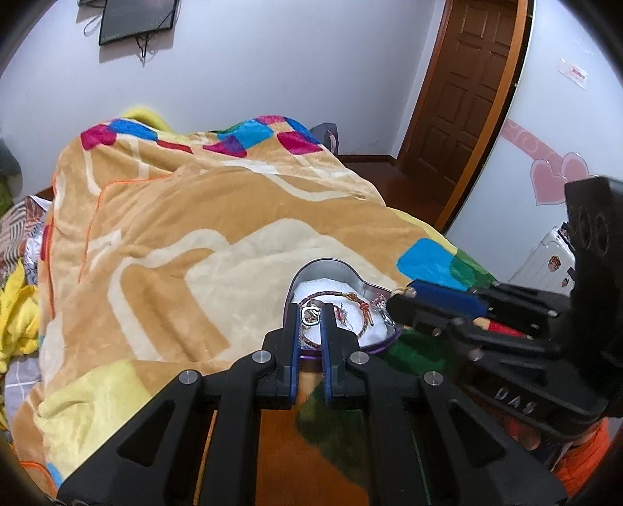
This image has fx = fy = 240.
Relative to the camera, point (249, 86) sits at a depth of 1107 mm.
The distance from the camera to point (222, 301) is 197 mm.
The photo places point (393, 97) at a depth of 1638 mm.
Point (129, 283) has a depth from the camera of 173 mm.
In the real scene, point (129, 283) and point (393, 97) are separated by 2151 mm, point to point.
Looking through the camera, point (382, 169) is about 2032 mm away.
In camera coordinates, point (220, 101) has a depth of 1087 mm.
Point (336, 167) has a depth from the camera of 637 mm.
